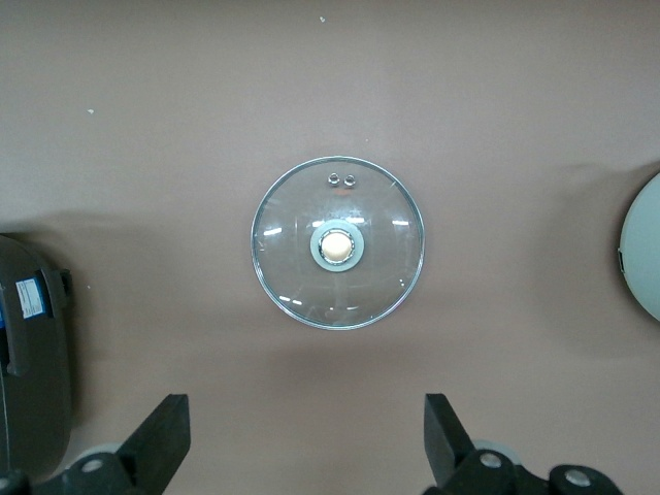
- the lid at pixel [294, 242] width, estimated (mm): 240
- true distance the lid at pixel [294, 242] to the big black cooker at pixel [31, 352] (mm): 337
